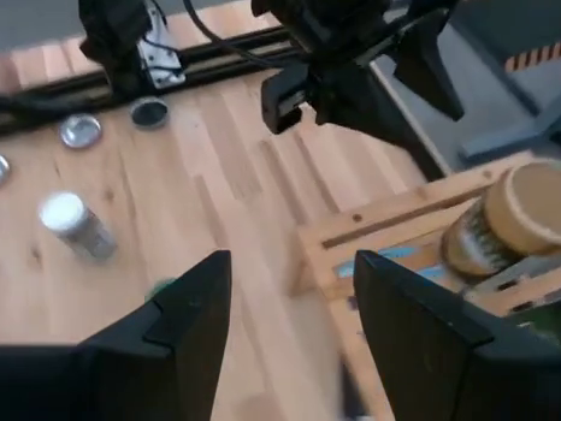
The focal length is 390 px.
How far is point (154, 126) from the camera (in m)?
0.599
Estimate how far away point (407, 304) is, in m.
0.075
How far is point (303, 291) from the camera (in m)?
0.488
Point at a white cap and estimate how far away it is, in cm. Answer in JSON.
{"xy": [63, 212], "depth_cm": 41.7}
